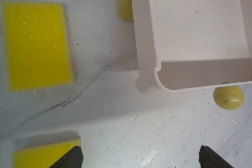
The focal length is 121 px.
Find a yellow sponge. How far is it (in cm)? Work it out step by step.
Pixel: (36, 44)
Opposite edges: (32, 1), (41, 88)
Size in the image = √((41 − 32)² + (88 − 1)²) = 87 px
Physical size ≈ 11.6 cm
Distance = focal length × physical size / size in the image = 121 × 11.6 / 87 = 16.1 cm
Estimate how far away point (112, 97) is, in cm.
19.9
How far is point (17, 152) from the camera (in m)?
0.143
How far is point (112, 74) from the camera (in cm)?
20.4
